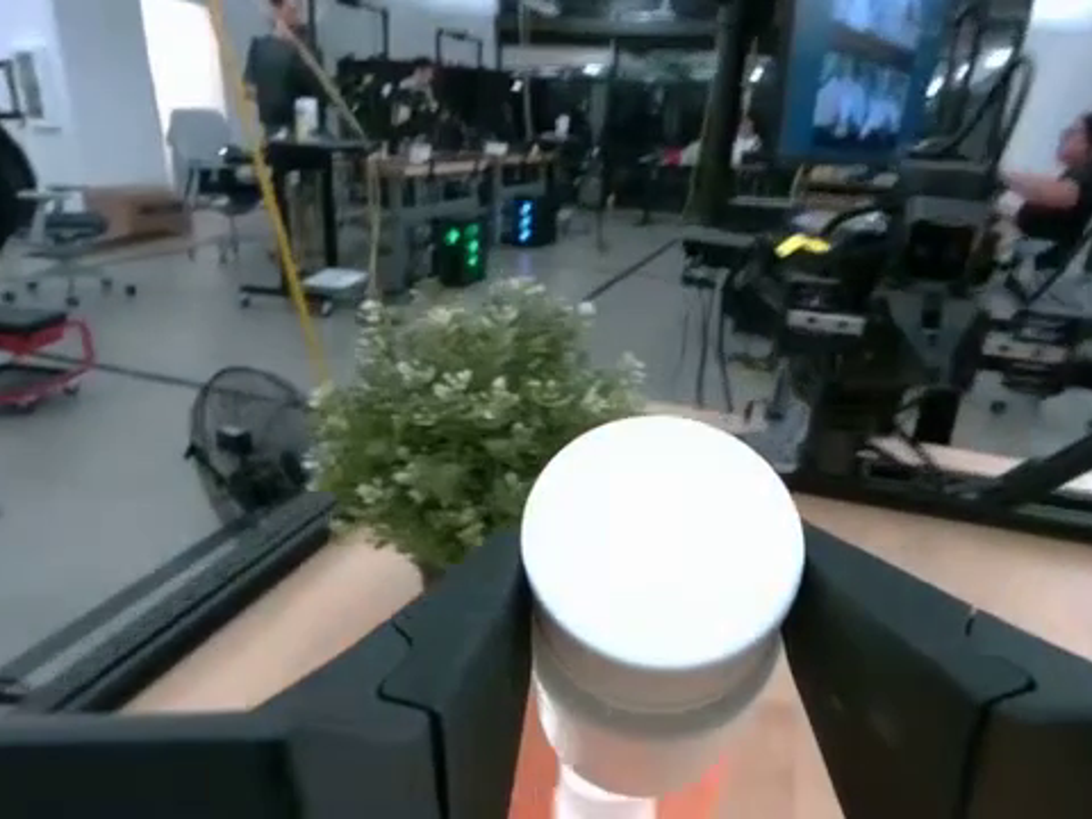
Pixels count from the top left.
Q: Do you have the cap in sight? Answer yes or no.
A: Yes
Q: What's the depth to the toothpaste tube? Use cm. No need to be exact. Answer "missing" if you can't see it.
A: missing
